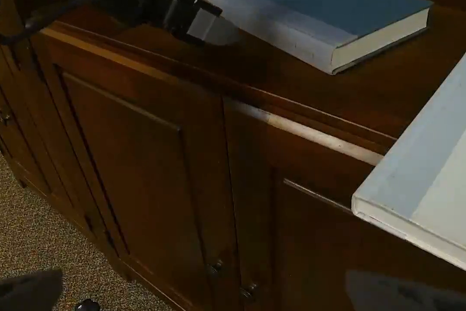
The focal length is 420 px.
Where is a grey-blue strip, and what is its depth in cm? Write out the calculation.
Location: (425, 147)
Opposite edges: (416, 116), (457, 141)
Span in the image = sqrt((457 - 416)^2 + (141 - 116)^2) = 48 px
Actual span ≈ 3.6 cm
Distance from the camera = focal length * actual span / span in the image = 420 * 3.6 / 48 = 31.5 cm
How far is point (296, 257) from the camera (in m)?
0.495
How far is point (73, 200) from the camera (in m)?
1.056
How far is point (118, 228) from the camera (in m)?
0.929
